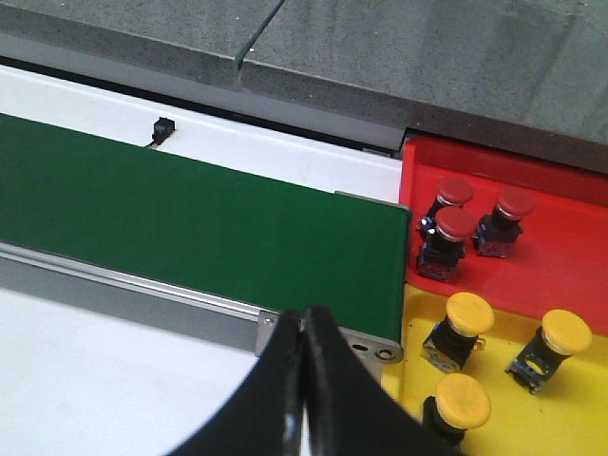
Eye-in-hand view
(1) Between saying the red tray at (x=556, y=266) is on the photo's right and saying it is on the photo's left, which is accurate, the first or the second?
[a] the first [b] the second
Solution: a
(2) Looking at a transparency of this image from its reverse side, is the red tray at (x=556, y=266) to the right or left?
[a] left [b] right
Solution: a
